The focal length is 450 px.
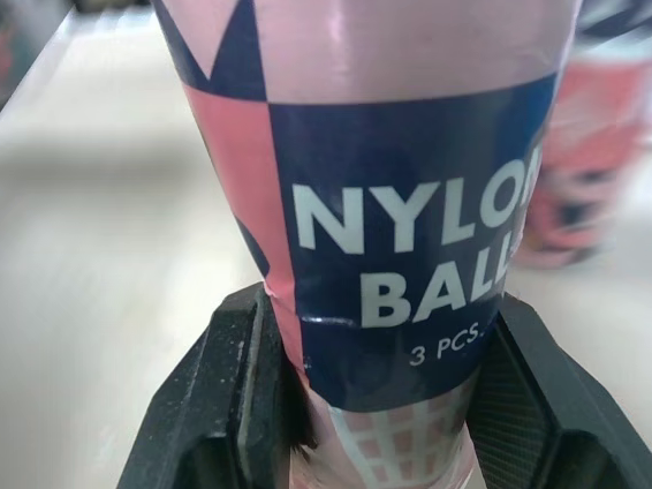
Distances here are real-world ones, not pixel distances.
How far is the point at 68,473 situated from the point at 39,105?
11.50 inches

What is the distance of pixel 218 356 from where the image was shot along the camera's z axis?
62mm

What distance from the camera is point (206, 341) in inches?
2.54

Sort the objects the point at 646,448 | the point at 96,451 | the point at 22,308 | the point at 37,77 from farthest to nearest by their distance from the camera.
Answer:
the point at 37,77
the point at 22,308
the point at 96,451
the point at 646,448

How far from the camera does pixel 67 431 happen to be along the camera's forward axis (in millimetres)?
132

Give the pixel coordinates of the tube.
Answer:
[402,194]

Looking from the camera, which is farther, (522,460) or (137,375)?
(137,375)

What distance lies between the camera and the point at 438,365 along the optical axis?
60mm

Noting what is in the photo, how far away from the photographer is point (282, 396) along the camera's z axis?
0.062 metres

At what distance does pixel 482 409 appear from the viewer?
0.231 ft

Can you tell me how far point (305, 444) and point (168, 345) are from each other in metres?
0.100

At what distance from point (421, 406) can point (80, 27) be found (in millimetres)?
547

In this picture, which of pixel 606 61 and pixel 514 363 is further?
pixel 606 61

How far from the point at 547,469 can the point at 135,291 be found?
160 mm

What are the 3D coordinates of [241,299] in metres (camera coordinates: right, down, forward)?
(-0.014, 0.009, 0.072)

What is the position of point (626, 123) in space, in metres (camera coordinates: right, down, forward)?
(0.104, -0.042, 0.157)

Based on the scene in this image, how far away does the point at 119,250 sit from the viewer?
19.7 centimetres

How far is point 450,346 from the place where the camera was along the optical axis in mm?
60
